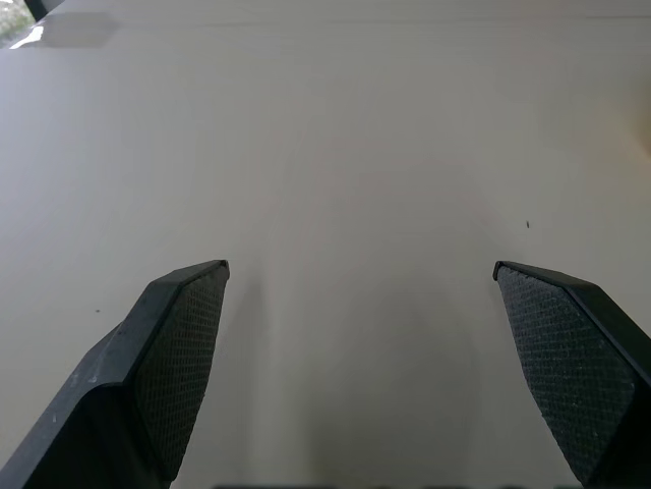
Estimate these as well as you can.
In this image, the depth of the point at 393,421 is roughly 10.0 cm.
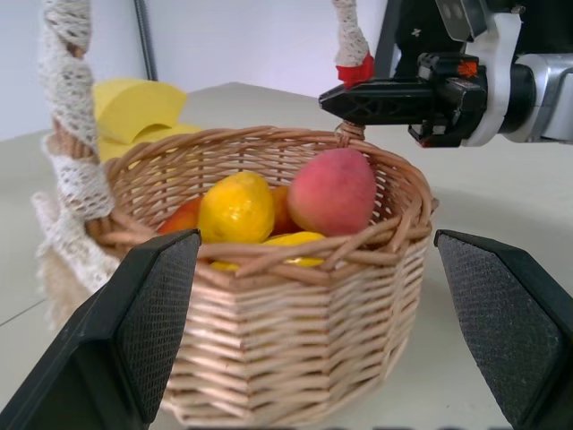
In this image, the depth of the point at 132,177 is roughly 25.7 cm.
